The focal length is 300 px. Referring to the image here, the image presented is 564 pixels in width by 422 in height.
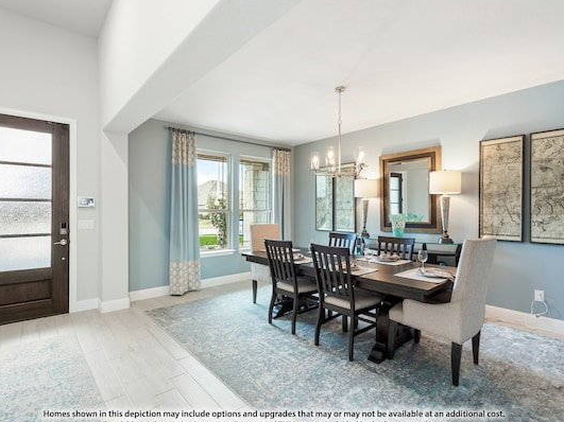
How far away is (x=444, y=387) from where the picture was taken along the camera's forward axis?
2193 mm

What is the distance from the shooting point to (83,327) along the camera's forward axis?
3.20 m

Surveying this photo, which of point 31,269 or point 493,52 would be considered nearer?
point 493,52

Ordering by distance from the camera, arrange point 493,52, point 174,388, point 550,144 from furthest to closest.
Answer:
1. point 550,144
2. point 493,52
3. point 174,388

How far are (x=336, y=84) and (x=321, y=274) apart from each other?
6.83 ft

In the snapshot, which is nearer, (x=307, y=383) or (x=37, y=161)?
(x=307, y=383)

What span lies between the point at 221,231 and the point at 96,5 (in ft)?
11.3

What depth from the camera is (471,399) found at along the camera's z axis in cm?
207

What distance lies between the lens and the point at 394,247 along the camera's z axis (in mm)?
3684

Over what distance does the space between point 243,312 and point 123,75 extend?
9.49 ft

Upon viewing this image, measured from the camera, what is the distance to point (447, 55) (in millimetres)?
2758

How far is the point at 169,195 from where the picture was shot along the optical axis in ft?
14.9

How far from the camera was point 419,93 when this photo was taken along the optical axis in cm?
364

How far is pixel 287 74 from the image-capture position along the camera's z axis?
310 cm

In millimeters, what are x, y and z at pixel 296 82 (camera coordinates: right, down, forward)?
(158, -1409, 3274)

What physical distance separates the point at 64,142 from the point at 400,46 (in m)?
3.81

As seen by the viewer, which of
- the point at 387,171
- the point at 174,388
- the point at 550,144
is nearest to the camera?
the point at 174,388

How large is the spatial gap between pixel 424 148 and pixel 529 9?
2.20 meters

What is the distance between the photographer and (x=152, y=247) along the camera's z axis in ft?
14.4

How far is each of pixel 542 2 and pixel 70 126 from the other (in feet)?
15.1

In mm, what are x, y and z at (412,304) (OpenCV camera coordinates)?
(1029, 744, 2385)

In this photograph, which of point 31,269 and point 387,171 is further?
point 387,171

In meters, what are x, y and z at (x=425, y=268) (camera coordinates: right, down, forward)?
(1.32, 0.54, 2.80)
